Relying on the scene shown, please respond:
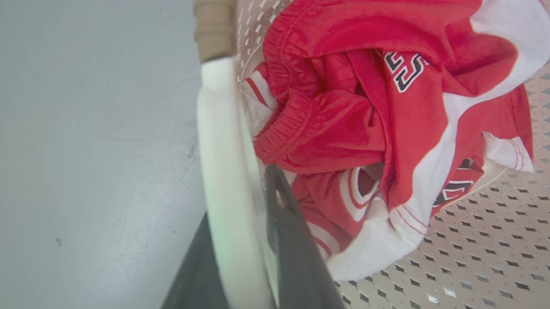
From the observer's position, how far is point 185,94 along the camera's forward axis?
39.3 cm

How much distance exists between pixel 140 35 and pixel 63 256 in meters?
0.346

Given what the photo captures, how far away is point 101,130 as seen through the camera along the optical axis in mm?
381

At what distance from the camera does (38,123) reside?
1.197ft

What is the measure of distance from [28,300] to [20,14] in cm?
40.5

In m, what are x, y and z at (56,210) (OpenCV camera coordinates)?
(-0.327, 0.084, 0.384)

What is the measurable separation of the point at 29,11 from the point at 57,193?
0.258 metres

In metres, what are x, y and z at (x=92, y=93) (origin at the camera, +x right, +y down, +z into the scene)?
(-0.260, -0.087, 0.372)

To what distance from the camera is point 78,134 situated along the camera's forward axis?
0.377 metres

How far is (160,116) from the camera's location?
39.2 centimetres

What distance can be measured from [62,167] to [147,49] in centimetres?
21.3

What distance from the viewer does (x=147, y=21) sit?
370mm

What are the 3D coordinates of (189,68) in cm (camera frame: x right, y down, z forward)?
(-12.4, -12.5, 38.9)

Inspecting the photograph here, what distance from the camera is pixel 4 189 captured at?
368mm

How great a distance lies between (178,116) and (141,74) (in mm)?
76

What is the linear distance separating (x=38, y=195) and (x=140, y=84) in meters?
0.225

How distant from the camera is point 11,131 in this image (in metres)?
0.359

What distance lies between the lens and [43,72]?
356mm
